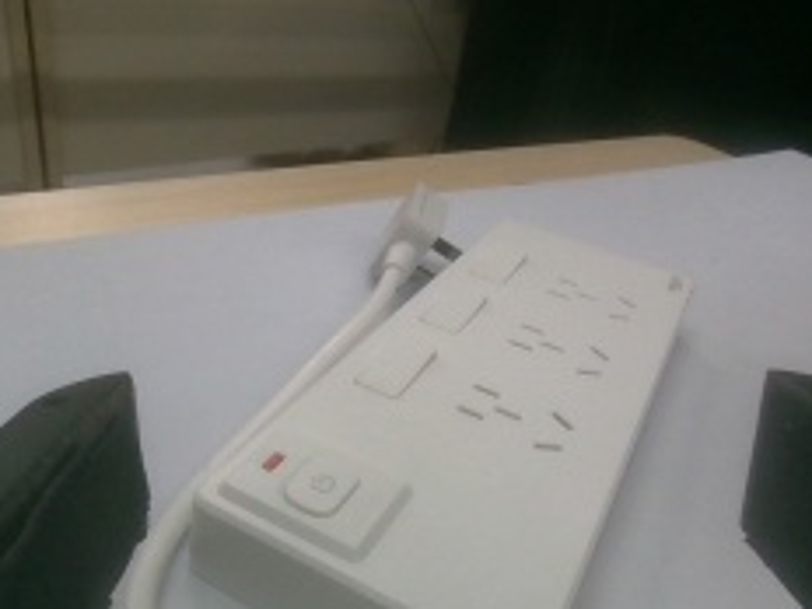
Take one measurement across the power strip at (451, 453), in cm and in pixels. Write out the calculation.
True size ≈ 8.3 cm
Edge pixels: (305, 396), (605, 514)
Size in pixels = √((605 - 305)² + (514 - 396)²) = 322 px
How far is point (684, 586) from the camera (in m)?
0.202
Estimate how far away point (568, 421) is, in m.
0.216
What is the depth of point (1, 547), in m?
0.065
